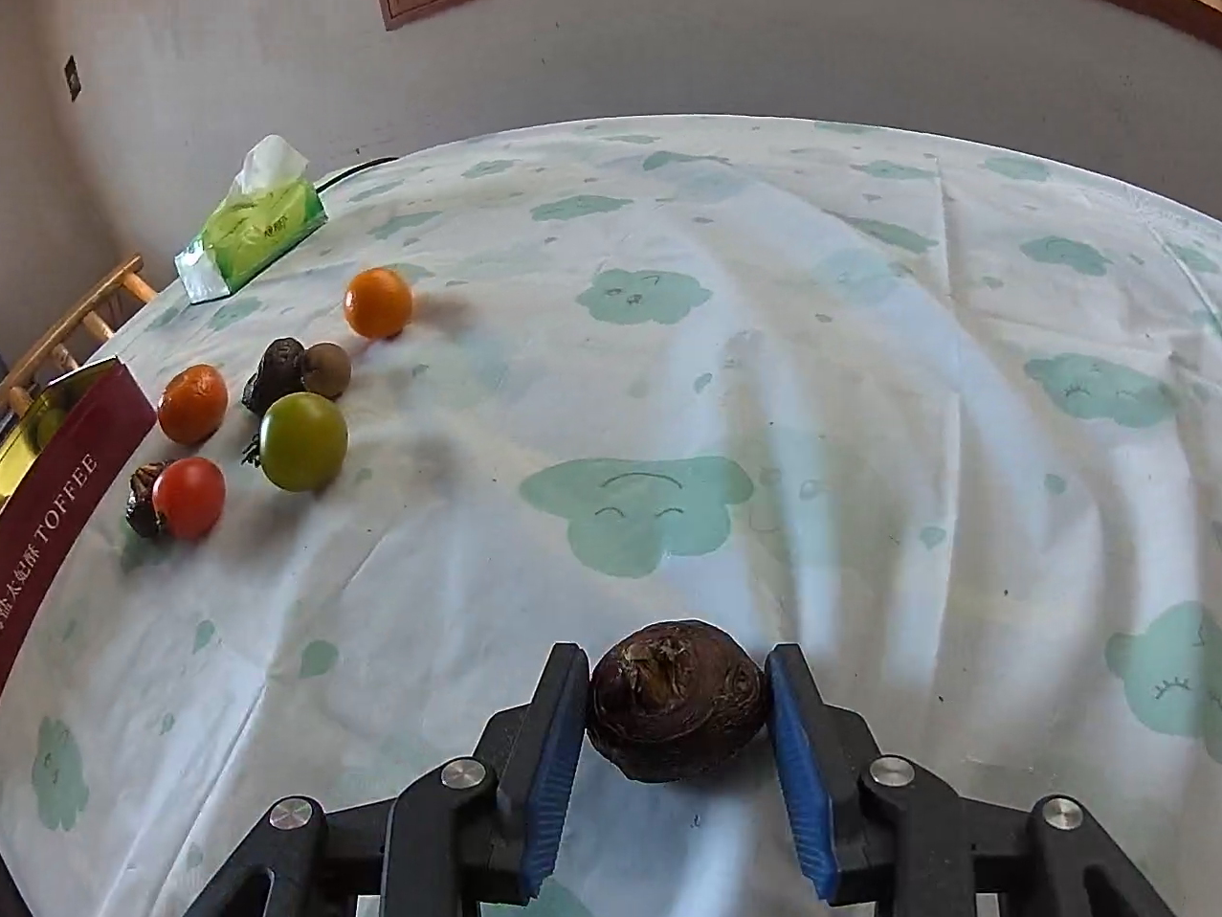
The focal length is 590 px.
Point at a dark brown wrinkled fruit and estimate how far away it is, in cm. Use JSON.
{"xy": [676, 701], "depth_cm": 10.6}
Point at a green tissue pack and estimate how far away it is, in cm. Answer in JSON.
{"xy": [272, 204], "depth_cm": 38.8}
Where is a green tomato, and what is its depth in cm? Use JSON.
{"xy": [303, 434], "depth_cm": 17.3}
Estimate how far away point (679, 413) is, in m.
0.19
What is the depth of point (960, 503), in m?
0.15
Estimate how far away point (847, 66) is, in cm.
64.3
